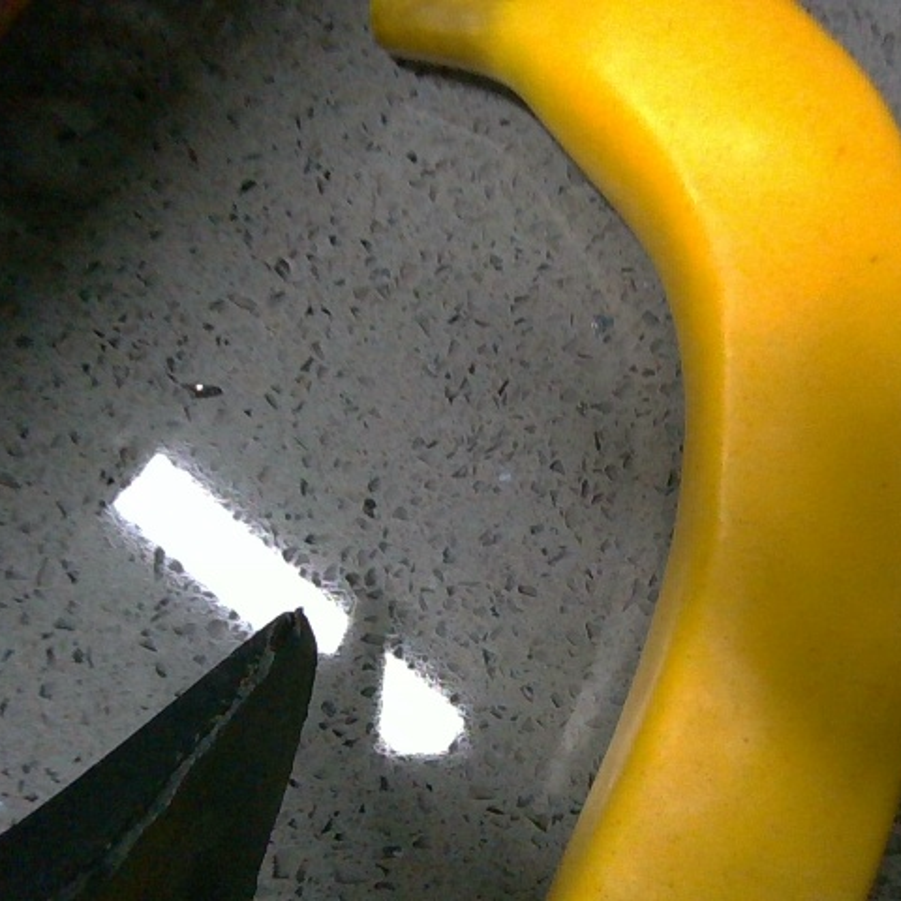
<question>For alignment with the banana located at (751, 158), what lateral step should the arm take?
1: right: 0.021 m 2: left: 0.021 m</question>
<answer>1</answer>
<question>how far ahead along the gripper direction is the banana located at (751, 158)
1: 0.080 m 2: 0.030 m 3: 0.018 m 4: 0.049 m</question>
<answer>2</answer>
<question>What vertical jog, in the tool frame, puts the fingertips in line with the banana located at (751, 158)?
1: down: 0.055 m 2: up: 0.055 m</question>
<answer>2</answer>
